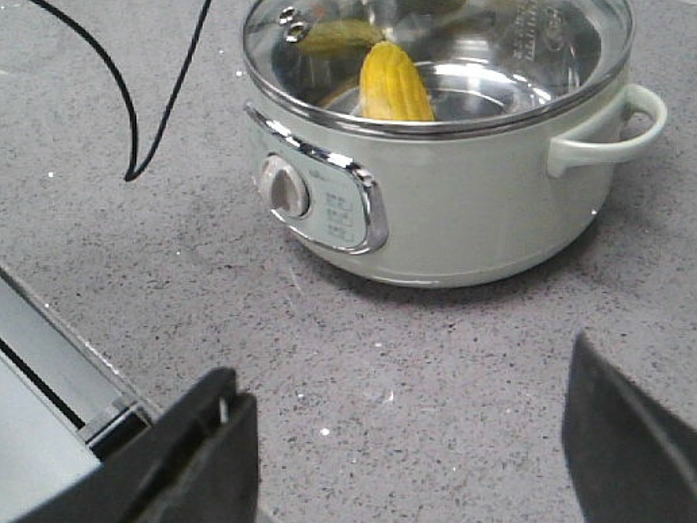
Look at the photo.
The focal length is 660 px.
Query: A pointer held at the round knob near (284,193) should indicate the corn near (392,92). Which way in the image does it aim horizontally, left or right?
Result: right
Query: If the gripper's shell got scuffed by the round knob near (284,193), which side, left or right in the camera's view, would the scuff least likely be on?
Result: right
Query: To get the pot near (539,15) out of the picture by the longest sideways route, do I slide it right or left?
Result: left
